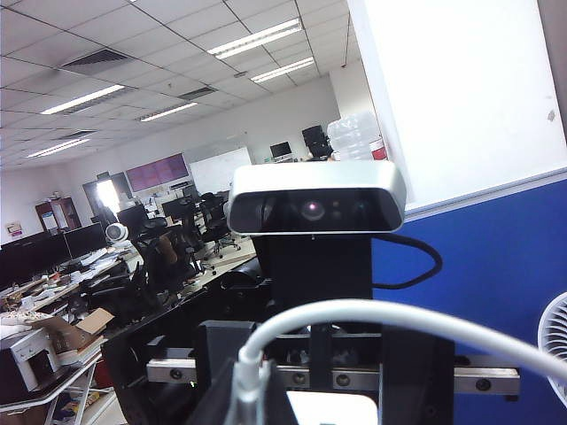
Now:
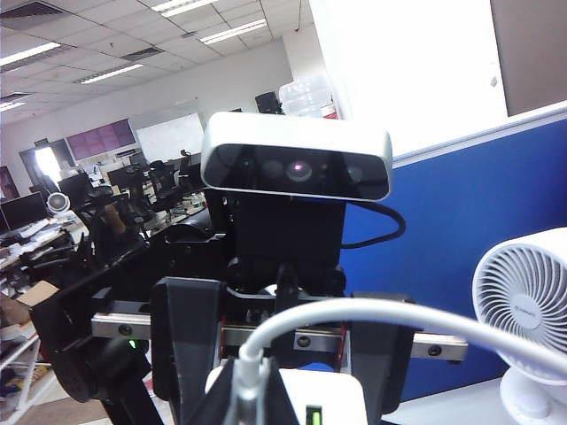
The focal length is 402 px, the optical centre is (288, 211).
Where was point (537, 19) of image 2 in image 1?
out of view
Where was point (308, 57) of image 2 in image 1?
[355, 91]
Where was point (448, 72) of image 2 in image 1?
[501, 107]
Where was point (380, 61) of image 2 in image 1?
[429, 98]
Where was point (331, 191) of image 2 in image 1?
moved
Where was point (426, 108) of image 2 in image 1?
[478, 143]
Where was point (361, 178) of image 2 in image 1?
moved
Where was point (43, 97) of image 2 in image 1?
[107, 134]
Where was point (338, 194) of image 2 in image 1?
moved
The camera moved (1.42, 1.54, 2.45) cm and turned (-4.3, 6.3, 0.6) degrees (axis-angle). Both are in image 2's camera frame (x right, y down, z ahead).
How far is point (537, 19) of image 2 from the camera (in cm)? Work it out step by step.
Match in image 1: out of view, so can't triangulate
Depth ≈ 139.3 cm
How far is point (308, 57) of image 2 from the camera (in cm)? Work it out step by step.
Match in image 1: (355, 91)
Lens distortion: small
With the camera's turn undone = (355, 91) rotated by (4.3, -6.3, -0.6) degrees = (310, 59)
Parallax in x = 310 - 308 = 2 px, too small to triangulate
Depth ≈ 664.5 cm
